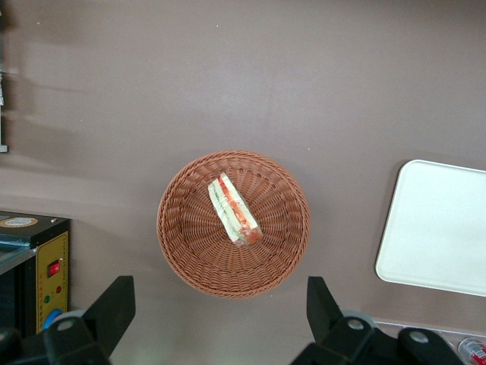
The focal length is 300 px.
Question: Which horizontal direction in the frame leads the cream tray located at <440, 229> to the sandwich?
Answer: Left

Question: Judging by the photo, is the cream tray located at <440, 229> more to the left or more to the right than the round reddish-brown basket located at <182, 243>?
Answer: Right

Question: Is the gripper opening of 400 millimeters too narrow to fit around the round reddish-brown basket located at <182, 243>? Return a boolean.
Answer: False

